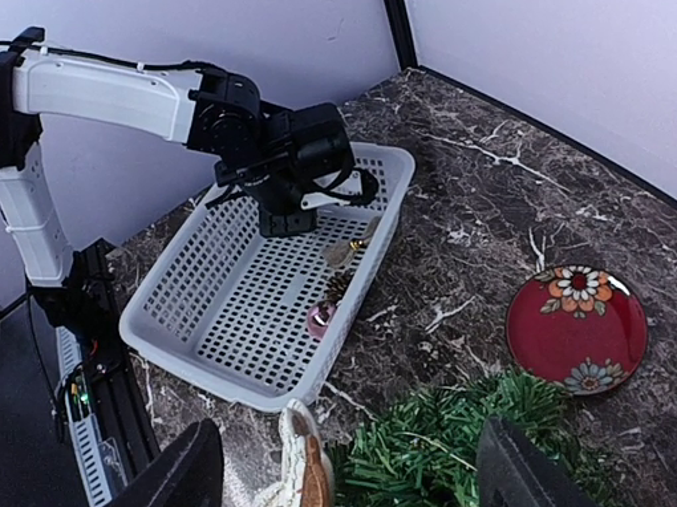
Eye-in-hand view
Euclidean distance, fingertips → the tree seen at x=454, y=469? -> Around 11.2 centimetres, I'd say.
